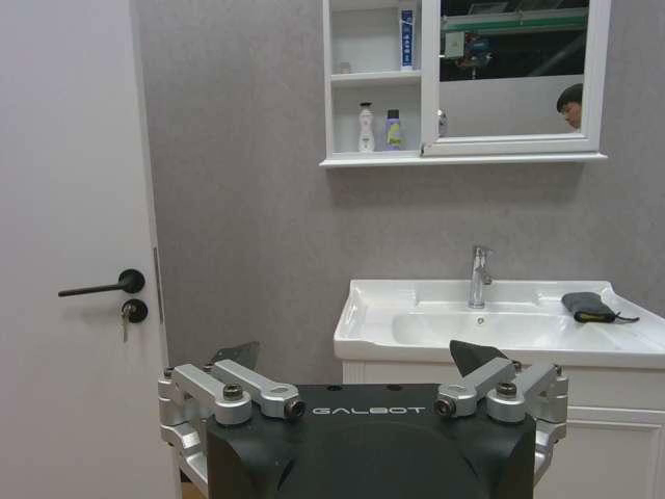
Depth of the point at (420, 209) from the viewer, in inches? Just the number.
9.8
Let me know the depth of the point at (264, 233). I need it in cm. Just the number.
26.2
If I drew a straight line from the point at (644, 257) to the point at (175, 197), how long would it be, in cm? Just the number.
29.0
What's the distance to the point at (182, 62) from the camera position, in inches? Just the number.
9.9
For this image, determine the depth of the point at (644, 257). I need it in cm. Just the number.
23.8
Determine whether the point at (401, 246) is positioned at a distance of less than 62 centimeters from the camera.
Yes.
